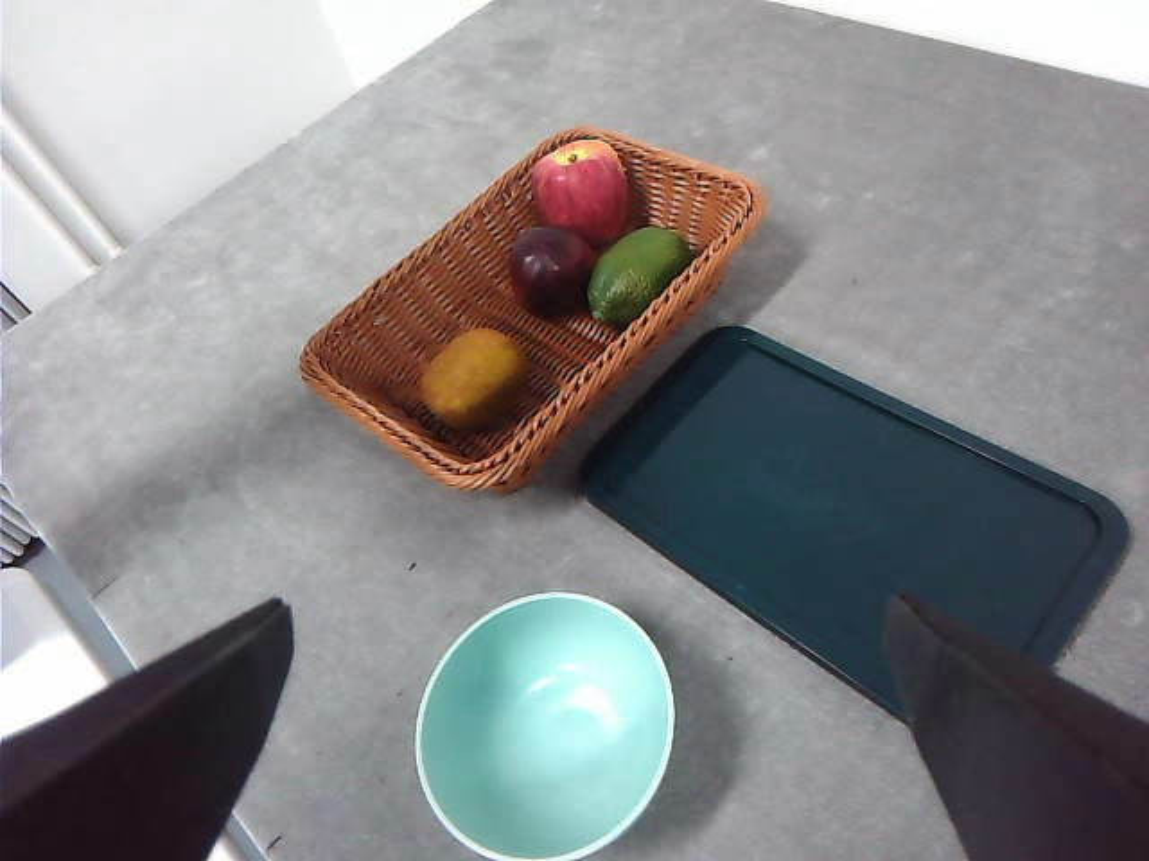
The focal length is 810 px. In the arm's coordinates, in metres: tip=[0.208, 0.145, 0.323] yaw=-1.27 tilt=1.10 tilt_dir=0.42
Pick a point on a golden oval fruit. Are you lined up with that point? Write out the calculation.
Golden oval fruit: pixel (474, 375)
Going straight down, the gripper lands: below the picture
Offset right in the picture ≈ -0.125 m
Offset up in the picture ≈ 0.296 m
Picture right, in the arm's axes = (cos(yaw), sin(yaw)) = (cos(-1.27), sin(-1.27)) = (0.296, -0.955)
Picture up, in the arm's axes = (-sin(yaw), cos(yaw)) = (0.955, 0.296)
Move = offset right × picture right + offset up × picture up = -0.125 × (0.296, -0.955) + 0.296 × (0.955, 0.296) = (0.246, 0.207) m
Goal = tip + move = (0.208, 0.145) + (0.246, 0.207) = (0.454, 0.352) m
Length of the move = √(0.246² + 0.207²) = 0.322 m
Lined up (within 0.02 m)? 0.322 ≥ 0.02, so no
